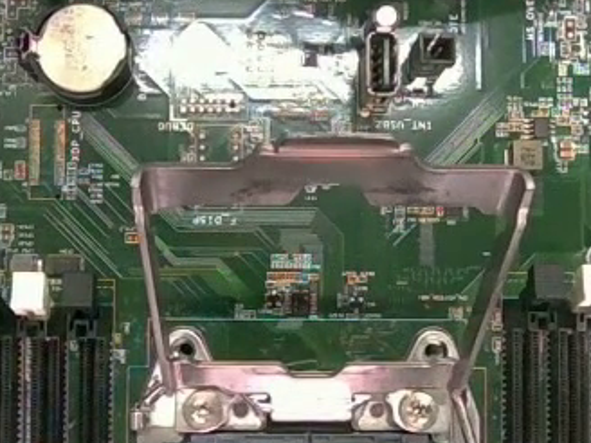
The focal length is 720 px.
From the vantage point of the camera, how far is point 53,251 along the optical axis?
0.522 ft

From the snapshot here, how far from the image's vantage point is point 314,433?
0.505 ft

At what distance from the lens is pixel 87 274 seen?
14.3 centimetres

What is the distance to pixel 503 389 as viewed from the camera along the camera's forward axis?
0.159m

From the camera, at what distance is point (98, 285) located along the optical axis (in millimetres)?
148

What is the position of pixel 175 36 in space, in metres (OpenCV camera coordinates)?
(-0.028, -0.042, 0.166)

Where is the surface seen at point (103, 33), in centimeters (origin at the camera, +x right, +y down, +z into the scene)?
(-4.3, -4.1, 15.9)

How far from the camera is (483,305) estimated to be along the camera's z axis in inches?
6.26

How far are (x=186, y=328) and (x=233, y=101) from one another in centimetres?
5.3

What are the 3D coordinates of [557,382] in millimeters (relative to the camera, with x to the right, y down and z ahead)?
(59, 36, 159)

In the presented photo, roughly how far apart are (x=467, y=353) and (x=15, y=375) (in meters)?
0.098

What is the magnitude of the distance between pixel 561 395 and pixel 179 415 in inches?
3.35

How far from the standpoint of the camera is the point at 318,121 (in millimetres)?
166

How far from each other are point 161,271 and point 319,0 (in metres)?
0.072

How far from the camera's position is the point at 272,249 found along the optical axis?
162 mm

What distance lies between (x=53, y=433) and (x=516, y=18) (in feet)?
0.465

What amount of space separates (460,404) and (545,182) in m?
0.055

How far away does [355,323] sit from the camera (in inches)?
6.32
